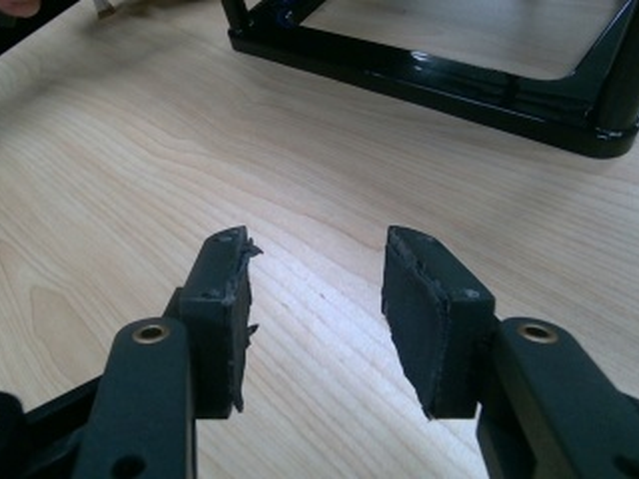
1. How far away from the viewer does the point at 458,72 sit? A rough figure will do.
24 cm
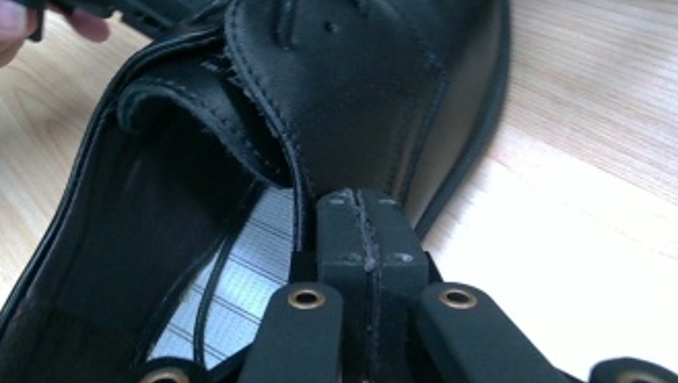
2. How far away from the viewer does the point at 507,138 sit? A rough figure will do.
19 cm
